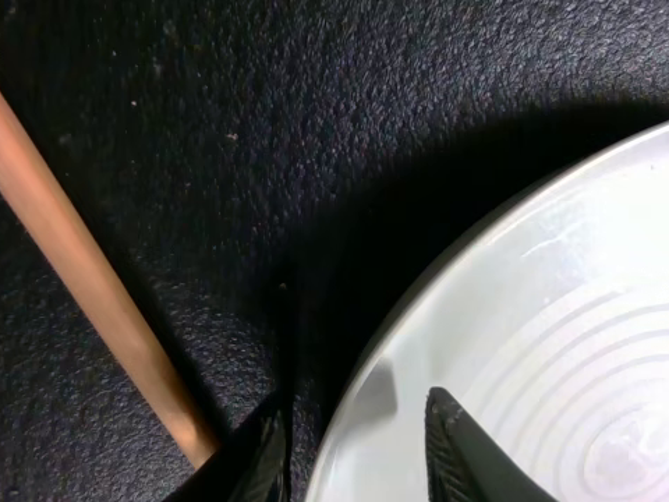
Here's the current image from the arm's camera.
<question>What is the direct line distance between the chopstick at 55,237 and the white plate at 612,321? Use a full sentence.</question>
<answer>The white plate at 612,321 lies at a distance from the chopstick at 55,237 of about 115 millimeters.</answer>
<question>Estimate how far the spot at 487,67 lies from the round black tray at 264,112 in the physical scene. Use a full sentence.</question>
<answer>A straight line from the round black tray at 264,112 to the spot at 487,67 would be 42 millimeters long.</answer>
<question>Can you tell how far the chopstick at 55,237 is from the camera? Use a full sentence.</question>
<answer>From the lens, the chopstick at 55,237 is about 83 millimeters away.</answer>
